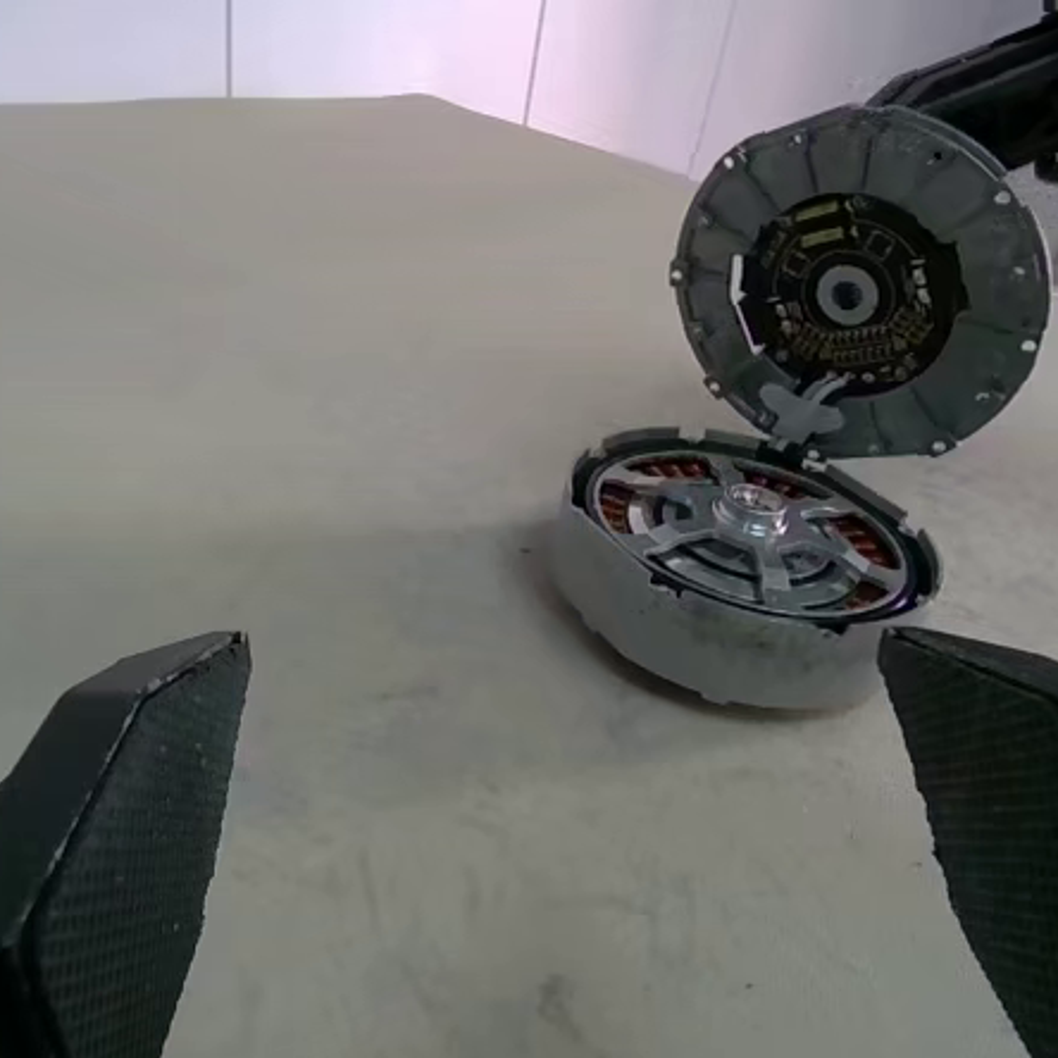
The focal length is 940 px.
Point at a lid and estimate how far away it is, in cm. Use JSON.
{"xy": [859, 272], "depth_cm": 21.7}
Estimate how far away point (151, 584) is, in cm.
22.3
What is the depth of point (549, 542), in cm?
26.1
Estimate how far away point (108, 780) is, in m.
0.068
